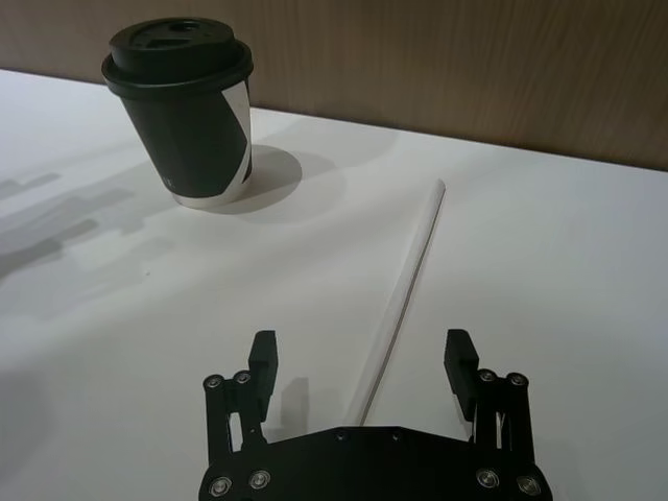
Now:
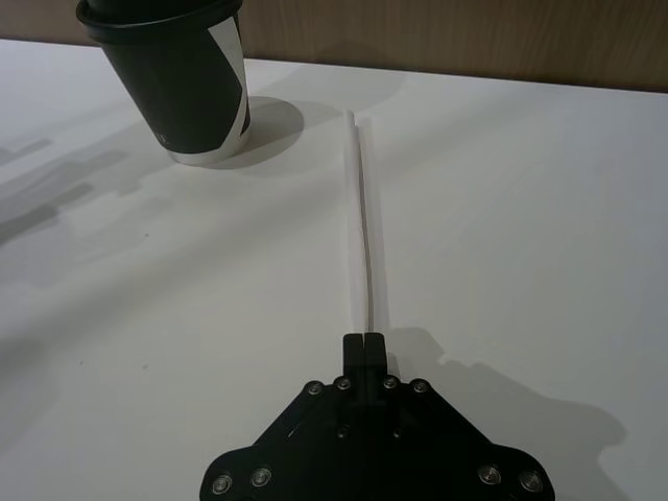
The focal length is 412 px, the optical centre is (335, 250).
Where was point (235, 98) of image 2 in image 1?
[240, 151]
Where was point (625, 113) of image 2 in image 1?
[596, 182]
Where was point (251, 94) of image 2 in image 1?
[253, 144]
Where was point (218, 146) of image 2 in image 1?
[221, 192]
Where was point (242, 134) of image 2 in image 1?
[244, 181]
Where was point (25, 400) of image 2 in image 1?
[20, 434]
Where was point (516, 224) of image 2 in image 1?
[495, 282]
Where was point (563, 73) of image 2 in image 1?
[541, 142]
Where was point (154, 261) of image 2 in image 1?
[154, 300]
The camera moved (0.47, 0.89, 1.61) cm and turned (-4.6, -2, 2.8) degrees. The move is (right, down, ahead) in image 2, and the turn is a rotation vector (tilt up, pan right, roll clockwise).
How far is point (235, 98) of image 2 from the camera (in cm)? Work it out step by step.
In image 1: (240, 151)
Lens distortion: small
Corrected for the turn = (240, 151) rotated by (4.6, 2, -2.8) degrees = (247, 121)
Parallax in y = 121 - 98 = 23 px
Pixels from centre = 121 - 250 = -129 px
Depth = (focal length * move down - pixels from centre * move ahead) / parallax = (412 * 0.89 - (-129) * 1.61) / 23 = (366.68 - (-207.69)) / 23 = 574.37 / 23 = 25.0 cm
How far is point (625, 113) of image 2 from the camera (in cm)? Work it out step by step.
In image 1: (596, 182)
Lens distortion: small
Corrected for the turn = (596, 182) rotated by (4.6, 2, -2.8) degrees = (617, 132)
Parallax in y = 132 - 113 = 19 px
Pixels from centre = 132 - 250 = -118 px
Depth = (focal length * move down - pixels from centre * move ahead) / parallax = (412 * 0.89 - (-118) * 1.61) / 19 = (366.68 - (-189.98)) / 19 = 556.66 / 19 = 29.3 cm
